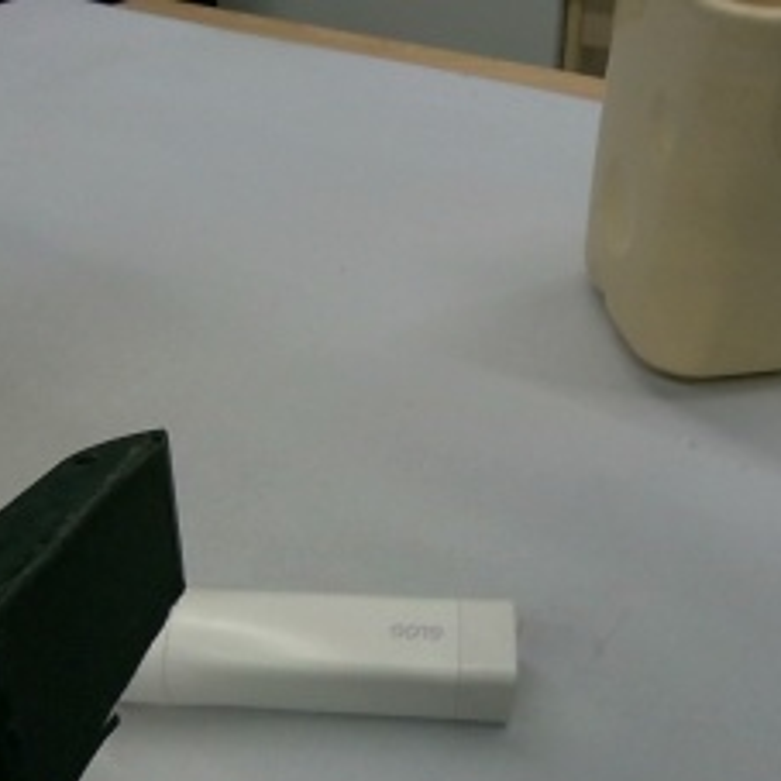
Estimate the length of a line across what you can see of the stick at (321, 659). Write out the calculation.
Physical size ~ 2.3 cm
Opposite edges: (318, 710), (325, 594)
Size in pixels = sqrt((325 - 318)**2 + (710 - 594)**2) = 116 px
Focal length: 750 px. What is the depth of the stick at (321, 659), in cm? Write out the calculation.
Distance = focal length * physical size / size in pixels = 750 * 2.3 / 116 = 14.9 cm
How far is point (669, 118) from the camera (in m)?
0.191
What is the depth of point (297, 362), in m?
0.249
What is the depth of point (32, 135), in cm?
40.1
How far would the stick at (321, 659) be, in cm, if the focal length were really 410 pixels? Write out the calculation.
Distance = focal length * physical size / size in pixels = 410 * 2.3 / 116 = 8.1 cm
